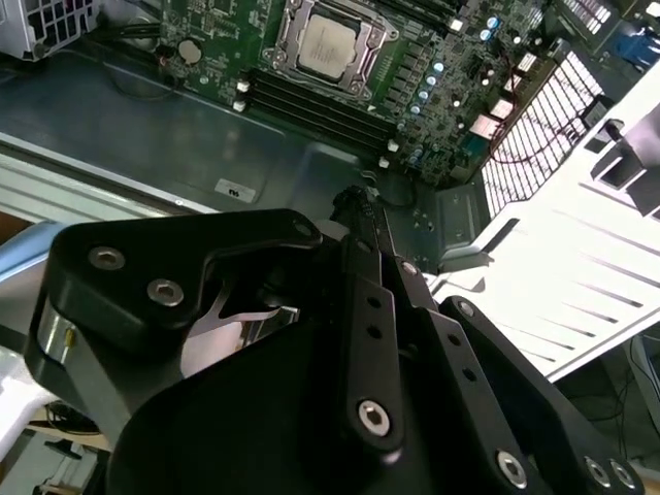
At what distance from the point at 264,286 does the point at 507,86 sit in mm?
305

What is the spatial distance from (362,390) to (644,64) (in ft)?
0.74

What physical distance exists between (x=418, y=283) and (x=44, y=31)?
0.36 metres

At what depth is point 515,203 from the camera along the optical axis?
260mm

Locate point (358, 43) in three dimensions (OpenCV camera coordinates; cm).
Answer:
(2.4, -16.4, 33.3)

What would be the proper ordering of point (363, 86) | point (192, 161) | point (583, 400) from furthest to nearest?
point (583, 400) > point (363, 86) > point (192, 161)

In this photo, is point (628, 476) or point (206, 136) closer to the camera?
point (628, 476)

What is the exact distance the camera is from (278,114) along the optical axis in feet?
1.29

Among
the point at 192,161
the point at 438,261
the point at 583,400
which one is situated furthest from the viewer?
the point at 583,400

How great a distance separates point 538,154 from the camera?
0.865 ft

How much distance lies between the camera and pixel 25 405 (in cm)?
31.5

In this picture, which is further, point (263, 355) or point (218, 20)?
point (218, 20)

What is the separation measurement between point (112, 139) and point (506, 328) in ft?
1.81

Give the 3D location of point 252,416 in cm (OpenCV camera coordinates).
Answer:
(-1.2, 2.8, 6.5)

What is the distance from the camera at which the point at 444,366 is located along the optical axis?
3.33 inches

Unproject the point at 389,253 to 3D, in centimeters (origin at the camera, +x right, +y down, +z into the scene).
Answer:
(2.0, 0.3, 13.3)

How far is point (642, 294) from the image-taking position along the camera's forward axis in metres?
0.51

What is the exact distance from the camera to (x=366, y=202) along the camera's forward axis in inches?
6.26

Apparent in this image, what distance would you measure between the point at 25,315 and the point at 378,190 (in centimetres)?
32.0

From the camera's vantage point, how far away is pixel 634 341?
164.8cm

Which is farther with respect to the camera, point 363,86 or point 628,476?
point 363,86

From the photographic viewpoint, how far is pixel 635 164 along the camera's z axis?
0.35 metres

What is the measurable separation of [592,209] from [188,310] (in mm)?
478
